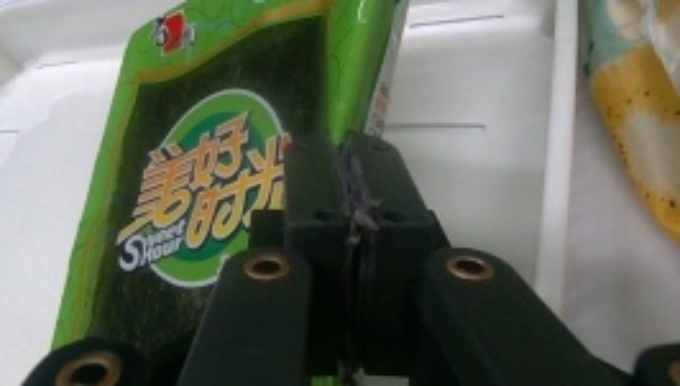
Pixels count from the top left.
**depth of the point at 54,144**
The depth is 25.6 cm.

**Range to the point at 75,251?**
Approximately 15.8 cm.

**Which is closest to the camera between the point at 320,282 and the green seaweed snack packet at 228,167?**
The point at 320,282, it seems.

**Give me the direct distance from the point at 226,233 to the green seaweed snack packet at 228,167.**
Straight line: 1.7 cm.

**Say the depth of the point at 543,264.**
It's about 11.1 cm away.

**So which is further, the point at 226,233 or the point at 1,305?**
That's the point at 1,305.

